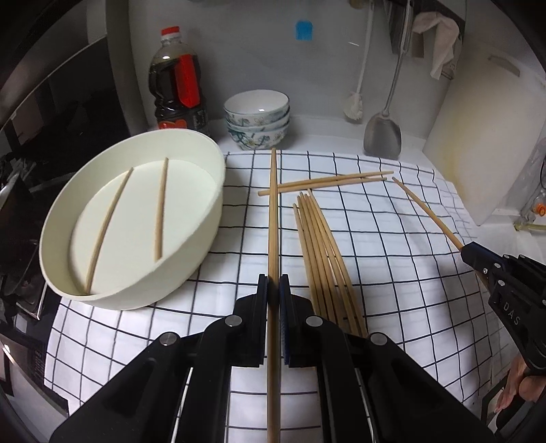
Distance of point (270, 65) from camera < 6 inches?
No

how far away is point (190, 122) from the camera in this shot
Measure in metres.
~0.310 metres

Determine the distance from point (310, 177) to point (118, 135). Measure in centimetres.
~40.0 centimetres

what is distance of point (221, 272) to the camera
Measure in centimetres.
~23.0 centimetres

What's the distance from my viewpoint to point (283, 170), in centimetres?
~33.5 centimetres

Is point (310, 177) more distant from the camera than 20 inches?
No

